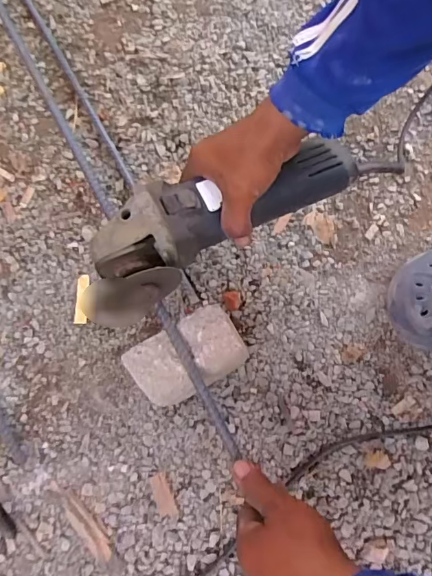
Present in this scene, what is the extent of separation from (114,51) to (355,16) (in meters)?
0.414

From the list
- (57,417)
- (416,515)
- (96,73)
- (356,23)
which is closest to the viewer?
(356,23)

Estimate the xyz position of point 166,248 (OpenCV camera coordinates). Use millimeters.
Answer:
(-40, -33, 385)

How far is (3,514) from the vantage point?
48.8 centimetres

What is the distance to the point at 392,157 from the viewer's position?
1.830 feet

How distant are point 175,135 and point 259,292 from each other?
0.236 m

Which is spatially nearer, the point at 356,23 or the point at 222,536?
the point at 356,23

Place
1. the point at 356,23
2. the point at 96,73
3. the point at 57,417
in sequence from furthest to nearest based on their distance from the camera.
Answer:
the point at 96,73 → the point at 57,417 → the point at 356,23

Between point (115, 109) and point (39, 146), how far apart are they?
4.31 inches

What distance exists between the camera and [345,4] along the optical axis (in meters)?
0.318

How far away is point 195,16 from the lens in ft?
2.075

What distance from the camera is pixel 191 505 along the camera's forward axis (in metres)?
0.481

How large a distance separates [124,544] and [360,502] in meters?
0.248

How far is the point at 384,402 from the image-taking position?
48.7 centimetres

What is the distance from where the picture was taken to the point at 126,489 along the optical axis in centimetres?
49.3

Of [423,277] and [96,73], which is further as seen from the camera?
[96,73]

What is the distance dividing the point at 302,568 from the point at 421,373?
270 millimetres

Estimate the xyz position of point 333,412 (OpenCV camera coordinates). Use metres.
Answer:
(0.131, 0.139, 0.492)

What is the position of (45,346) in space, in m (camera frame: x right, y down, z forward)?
(-0.195, 0.068, 0.544)

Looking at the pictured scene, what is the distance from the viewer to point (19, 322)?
54.9 cm

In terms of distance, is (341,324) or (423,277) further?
(341,324)

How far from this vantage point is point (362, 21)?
0.309 metres

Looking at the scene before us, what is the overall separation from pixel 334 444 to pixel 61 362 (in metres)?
0.322
